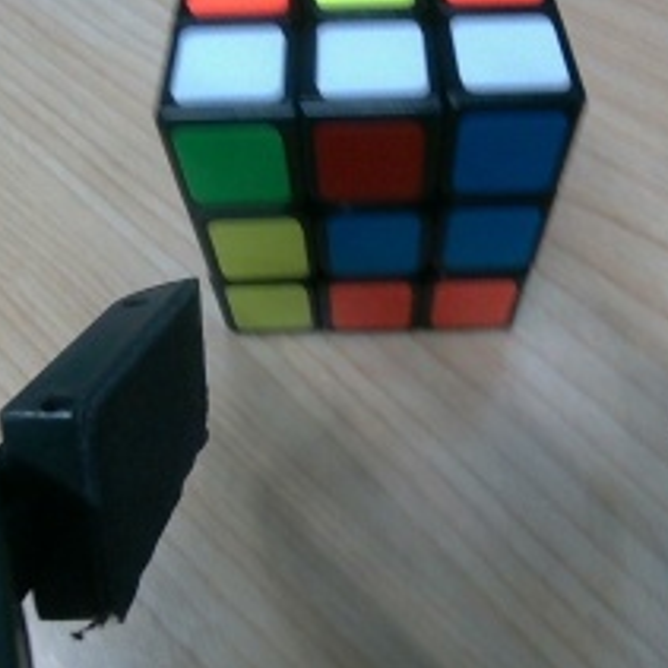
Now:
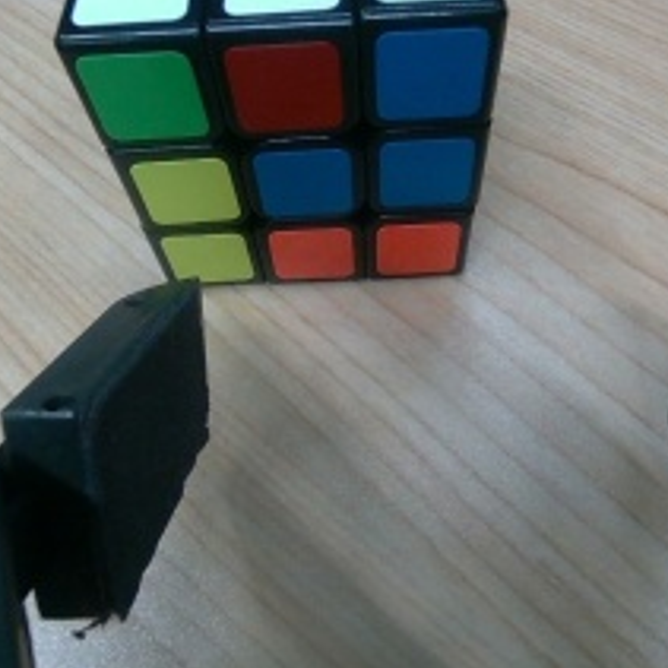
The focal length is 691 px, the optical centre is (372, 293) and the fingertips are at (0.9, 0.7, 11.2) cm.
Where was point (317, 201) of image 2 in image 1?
[383, 261]
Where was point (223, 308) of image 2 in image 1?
[279, 354]
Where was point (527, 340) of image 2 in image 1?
[570, 391]
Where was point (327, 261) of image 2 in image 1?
[384, 313]
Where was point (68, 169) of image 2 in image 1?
[124, 209]
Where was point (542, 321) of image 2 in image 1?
[585, 372]
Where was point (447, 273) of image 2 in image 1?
[499, 327]
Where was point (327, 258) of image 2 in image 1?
[384, 310]
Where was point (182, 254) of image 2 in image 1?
[245, 304]
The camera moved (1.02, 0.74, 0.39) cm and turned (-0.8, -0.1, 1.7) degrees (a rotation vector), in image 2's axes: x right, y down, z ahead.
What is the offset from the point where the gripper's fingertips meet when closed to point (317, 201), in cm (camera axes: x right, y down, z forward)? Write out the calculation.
Match in image 1: (383, 261)
Lens distortion: small
With the camera's turn undone = (383, 261) rotated by (0.8, 0.1, -1.7) degrees = (383, 251)
Shift in x = 383 - 317 = 66 px
Pixels from centre = 383 - 372 = 11 px
Depth = (focal length * move right - pixels from centre * move ahead) / shift = (691 * 1.02 - 11 * 0.39) / 66 = (704.82 - 4.29) / 66 = 700.53 / 66 = 10.6 cm
Right of the camera = (x - centre x) * depth / focal length = (317 - 372) * 10.6 / 691 = -0.8 cm
Down from the camera = (y - centre y) * depth / focal length = (201 - 293) * 10.6 / 691 = -1.4 cm
From the fingertips = (right, down, depth) - fingertips = (-0.8, -1.4, 10.6) - (0.9, 0.7, 11.2) = (-1.7, -2.1, -0.6) cm
Between the fingers? no
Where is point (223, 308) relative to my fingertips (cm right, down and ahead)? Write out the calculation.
Match in image 1: (279, 354)
Lens distortion: small
With the camera's turn undone = (279, 354) rotated by (0.8, 0.1, -1.7) degrees = (282, 347)
Shift in x = 282 - 223 = 59 px
Pixels from centre = 282 - 372 = -90 px
Depth = (focal length * move right - pixels from centre * move ahead) / shift = (691 * 1.02 - (-90) * 0.39) / 59 = (704.82 - (-35.1)) / 59 = 739.92 / 59 = 12.5 cm
Right of the camera = (x - centre x) * depth / focal length = (223 - 372) * 12.5 / 691 = -2.7 cm
Down from the camera = (y - centre y) * depth / focal length = (308 - 293) * 12.5 / 691 = 0.3 cm
From the fingertips = (right, down, depth) - fingertips = (-2.7, 0.3, 12.5) - (0.9, 0.7, 11.2) = (-3.6, -0.4, 1.3) cm
Between the fingers? maybe
